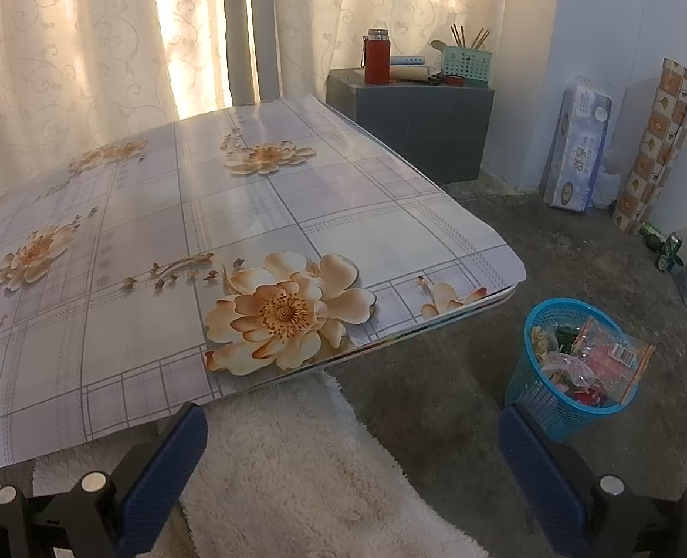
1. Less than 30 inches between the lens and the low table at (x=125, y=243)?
yes
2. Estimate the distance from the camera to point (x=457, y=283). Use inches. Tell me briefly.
Somewhere near 10.4 inches.
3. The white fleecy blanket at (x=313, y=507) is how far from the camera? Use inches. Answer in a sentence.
I'd say 6.4 inches.
